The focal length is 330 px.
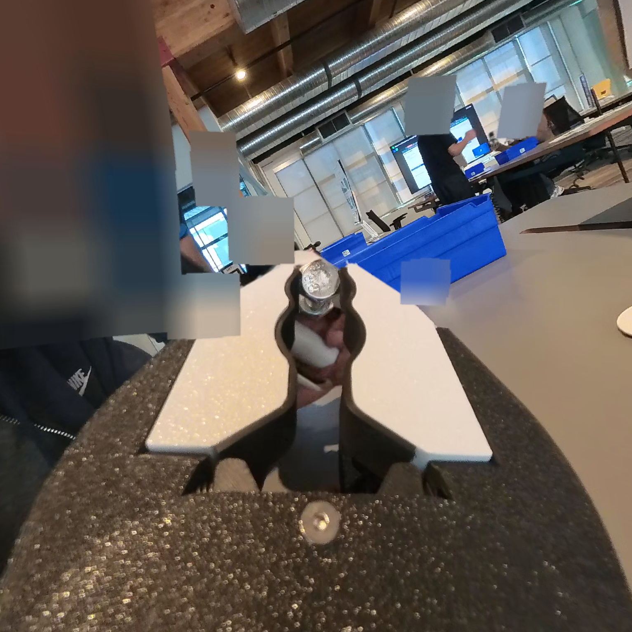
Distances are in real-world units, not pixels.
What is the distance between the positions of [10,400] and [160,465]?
0.955 feet

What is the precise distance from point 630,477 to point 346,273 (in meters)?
0.16

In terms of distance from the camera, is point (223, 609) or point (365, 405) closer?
point (223, 609)

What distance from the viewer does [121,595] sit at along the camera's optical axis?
0.150 feet

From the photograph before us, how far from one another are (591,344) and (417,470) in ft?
0.84

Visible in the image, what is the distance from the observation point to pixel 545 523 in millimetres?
57

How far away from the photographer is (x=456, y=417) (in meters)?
0.07

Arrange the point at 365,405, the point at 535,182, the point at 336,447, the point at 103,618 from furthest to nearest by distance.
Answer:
the point at 535,182, the point at 336,447, the point at 365,405, the point at 103,618

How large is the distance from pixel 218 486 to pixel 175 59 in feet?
12.20

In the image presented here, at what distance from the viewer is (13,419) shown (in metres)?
0.26

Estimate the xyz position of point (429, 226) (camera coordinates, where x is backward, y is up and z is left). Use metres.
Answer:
(-0.503, 0.141, -0.177)

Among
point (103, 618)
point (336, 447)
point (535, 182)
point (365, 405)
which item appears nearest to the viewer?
point (103, 618)

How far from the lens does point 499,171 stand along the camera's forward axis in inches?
101.43

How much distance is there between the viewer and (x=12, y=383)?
27.4 centimetres

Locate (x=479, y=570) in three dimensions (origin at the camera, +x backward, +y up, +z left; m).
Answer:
(-0.049, -0.034, -0.023)

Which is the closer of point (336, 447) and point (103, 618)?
point (103, 618)

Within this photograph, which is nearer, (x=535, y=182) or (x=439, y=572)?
(x=439, y=572)

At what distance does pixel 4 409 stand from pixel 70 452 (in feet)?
0.89

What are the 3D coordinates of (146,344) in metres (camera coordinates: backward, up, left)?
(-1.210, -0.093, 0.603)

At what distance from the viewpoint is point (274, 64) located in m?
4.29

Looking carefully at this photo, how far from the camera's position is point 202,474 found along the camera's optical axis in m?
0.07

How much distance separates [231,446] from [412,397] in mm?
40

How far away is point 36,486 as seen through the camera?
253mm
